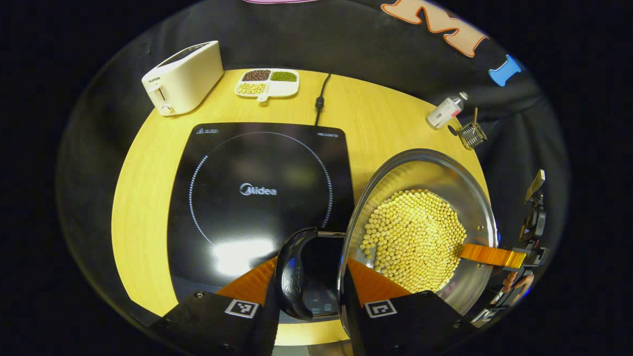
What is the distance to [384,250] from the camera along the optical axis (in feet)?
0.591

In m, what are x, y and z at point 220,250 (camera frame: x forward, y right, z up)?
(0.166, -0.117, -0.098)

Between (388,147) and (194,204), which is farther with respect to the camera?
(388,147)

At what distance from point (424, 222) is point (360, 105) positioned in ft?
1.110

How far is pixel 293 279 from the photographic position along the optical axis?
97 mm

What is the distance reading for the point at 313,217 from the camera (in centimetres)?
20.7

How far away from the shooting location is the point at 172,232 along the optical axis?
0.160 meters

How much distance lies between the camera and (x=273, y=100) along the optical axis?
1.129 feet

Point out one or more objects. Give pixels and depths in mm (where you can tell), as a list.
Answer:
- small bottle (445,111): 356 mm
- wire basket (472,134)
- black cable (320,100)
- steel pot (425,179): 207 mm
- white toaster (183,76)
- black induction cooktop (248,168): 221 mm

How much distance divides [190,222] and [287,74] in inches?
17.56

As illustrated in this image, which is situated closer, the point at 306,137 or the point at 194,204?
the point at 194,204

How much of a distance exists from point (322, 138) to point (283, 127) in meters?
0.066

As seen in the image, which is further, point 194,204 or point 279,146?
point 279,146

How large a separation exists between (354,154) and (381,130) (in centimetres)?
11.4

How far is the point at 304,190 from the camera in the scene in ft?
0.727

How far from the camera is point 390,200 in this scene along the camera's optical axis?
0.210m

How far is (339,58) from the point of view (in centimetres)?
36.8

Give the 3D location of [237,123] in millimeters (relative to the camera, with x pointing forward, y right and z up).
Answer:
(249, -128, 104)
